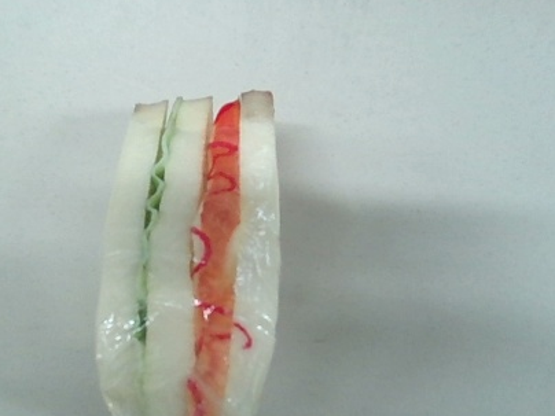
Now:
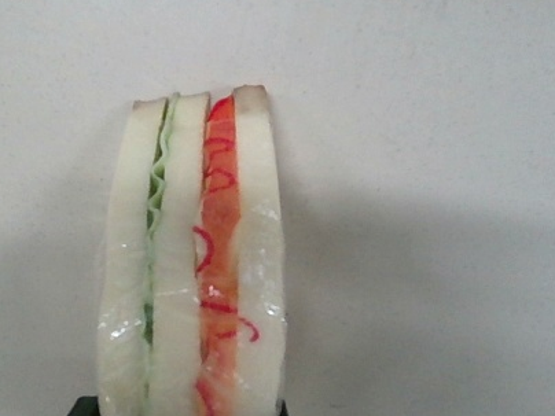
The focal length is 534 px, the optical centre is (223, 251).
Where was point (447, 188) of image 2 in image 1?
[388, 149]
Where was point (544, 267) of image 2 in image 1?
[475, 206]
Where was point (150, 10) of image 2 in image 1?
[133, 28]
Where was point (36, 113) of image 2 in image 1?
[48, 120]
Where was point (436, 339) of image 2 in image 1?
[395, 276]
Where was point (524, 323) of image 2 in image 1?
[465, 254]
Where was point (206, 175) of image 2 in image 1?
moved
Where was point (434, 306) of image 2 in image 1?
[390, 248]
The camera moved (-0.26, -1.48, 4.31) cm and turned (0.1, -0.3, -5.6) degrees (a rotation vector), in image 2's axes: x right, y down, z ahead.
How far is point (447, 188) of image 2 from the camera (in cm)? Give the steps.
In image 1: (388, 149)
Lens distortion: small
Without the rotation = (388, 149) rotated by (-0.1, 0.3, 5.6) degrees = (400, 167)
Disparity in x = 400 - 447 = -47 px
Pixels from centre = 400 - 223 = 177 px
Depth = (focal length · move right - pixels from centre · move ahead) / disparity = (534 · (-0.26) - 177 · 4.31) / (-47) = (-138.84 - 762.87) / (-47) = -901.71 / (-47) = 19.2 cm
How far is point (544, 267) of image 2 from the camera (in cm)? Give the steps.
In image 1: (475, 206)
Lens distortion: small
Without the rotation = (475, 206) rotated by (-0.1, 0.3, 5.6) degrees = (482, 232)
Disparity in x = 482 - 544 = -62 px
Pixels from centre = 482 - 223 = 259 px
Depth = (focal length · move right - pixels from centre · move ahead) / disparity = (534 · (-0.26) - 259 · 4.31) / (-62) = (-138.84 - 1116.29) / (-62) = -1255.13 / (-62) = 20.2 cm
